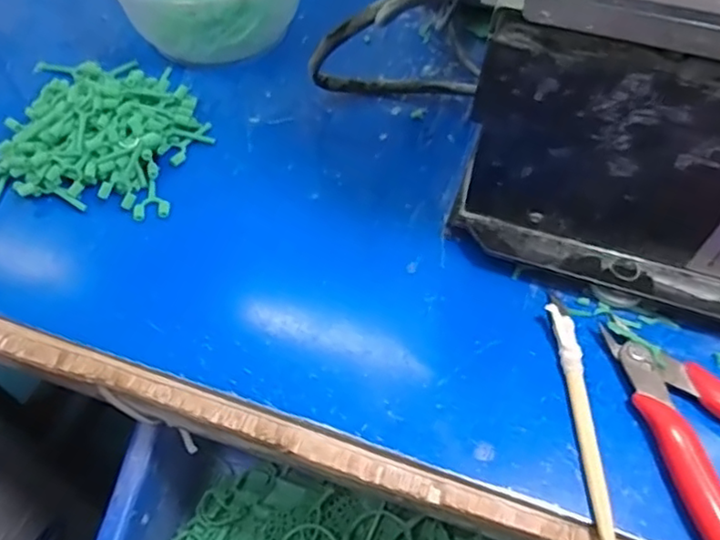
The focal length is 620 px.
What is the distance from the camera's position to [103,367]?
0.264 m

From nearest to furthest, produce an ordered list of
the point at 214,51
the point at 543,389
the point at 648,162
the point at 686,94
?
the point at 686,94
the point at 648,162
the point at 543,389
the point at 214,51

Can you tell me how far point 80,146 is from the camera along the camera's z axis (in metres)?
0.312

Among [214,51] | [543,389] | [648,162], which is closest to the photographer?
[648,162]

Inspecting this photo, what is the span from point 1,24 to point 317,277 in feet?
0.943

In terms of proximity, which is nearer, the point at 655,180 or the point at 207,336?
the point at 655,180

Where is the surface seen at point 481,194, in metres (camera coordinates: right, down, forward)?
(0.055, -0.034, 0.280)

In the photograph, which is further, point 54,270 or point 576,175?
point 54,270

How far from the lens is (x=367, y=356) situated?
0.873 ft

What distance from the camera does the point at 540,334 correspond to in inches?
10.68

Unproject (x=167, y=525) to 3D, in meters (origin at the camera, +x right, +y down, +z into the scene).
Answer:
(-0.104, 0.137, 0.336)

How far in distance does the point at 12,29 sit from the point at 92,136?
0.479ft

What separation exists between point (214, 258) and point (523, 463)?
162 mm

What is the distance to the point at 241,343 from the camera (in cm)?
26.9

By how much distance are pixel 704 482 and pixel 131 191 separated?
0.903ft

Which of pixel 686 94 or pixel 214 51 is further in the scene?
pixel 214 51

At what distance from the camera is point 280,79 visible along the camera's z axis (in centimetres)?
36.7

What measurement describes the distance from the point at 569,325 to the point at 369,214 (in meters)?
0.108

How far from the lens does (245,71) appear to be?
372mm

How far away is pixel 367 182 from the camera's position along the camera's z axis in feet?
1.054

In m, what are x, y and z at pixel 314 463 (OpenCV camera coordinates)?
(-0.018, 0.076, 0.247)

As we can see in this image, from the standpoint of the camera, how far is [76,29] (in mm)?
392

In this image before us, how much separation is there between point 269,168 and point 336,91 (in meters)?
0.065
